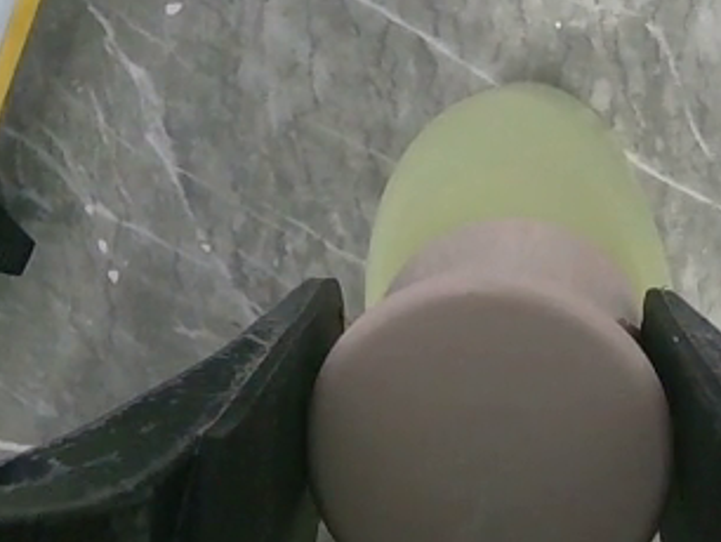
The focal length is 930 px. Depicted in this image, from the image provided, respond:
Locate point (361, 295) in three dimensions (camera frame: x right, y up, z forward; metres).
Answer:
(0.001, -0.008, 0.313)

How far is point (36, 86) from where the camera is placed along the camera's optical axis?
1.065ft

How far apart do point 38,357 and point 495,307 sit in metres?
0.268

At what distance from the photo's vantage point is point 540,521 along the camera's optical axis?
118 millimetres

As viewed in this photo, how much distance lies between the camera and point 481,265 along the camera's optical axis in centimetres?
12.0

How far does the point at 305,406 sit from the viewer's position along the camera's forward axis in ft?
0.410

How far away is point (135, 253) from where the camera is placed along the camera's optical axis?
33.0cm

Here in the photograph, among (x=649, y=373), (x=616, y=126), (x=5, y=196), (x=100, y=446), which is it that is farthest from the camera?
(x=5, y=196)

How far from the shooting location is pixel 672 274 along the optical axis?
0.934 ft

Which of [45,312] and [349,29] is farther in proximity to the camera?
[45,312]

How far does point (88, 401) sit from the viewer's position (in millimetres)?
347

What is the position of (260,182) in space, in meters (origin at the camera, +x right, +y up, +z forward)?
(-0.032, 0.030, 0.313)

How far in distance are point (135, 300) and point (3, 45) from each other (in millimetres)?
94

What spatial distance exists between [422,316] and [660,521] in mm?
41

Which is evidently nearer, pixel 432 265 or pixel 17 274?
pixel 432 265

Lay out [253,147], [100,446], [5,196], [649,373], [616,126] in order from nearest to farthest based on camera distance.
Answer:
1. [100,446]
2. [649,373]
3. [616,126]
4. [253,147]
5. [5,196]

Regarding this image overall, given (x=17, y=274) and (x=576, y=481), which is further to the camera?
(x=17, y=274)

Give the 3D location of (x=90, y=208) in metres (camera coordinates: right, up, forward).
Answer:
(-0.090, 0.022, 0.330)

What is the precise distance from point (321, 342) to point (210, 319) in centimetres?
19.9

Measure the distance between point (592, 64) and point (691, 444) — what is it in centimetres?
19.2

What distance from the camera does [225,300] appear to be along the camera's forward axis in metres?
0.325

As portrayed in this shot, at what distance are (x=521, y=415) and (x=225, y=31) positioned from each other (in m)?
0.220

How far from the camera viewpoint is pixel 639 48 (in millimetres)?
271
